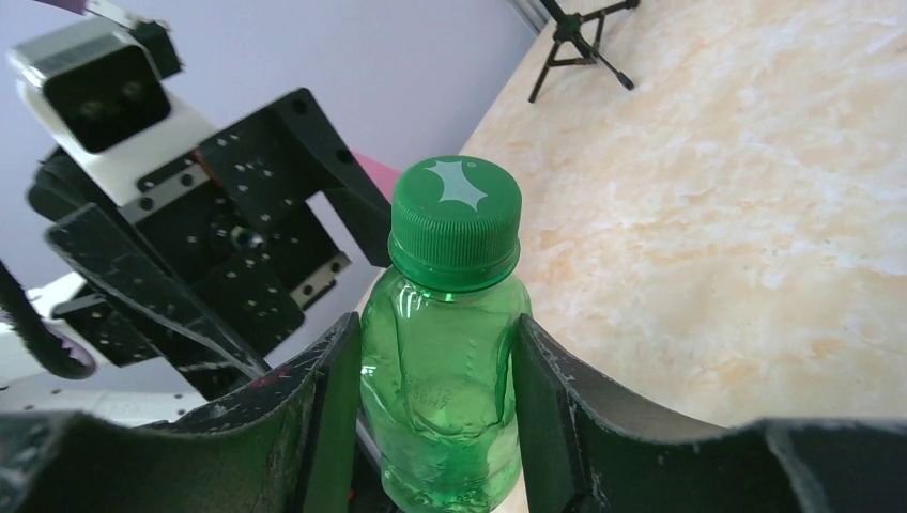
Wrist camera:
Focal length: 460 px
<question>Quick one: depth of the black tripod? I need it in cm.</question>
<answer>Close to 57.4 centimeters.</answer>
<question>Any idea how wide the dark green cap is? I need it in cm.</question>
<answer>I'd say 2.9 centimeters.</answer>
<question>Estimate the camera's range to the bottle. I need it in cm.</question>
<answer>Estimated at 11.4 centimeters.</answer>
